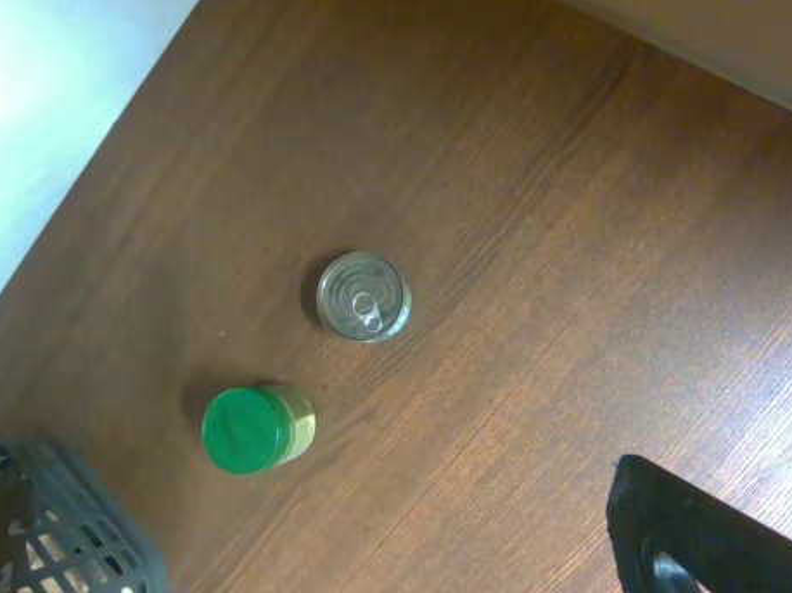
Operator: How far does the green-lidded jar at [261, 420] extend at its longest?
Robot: I'd say 0.094 meters.
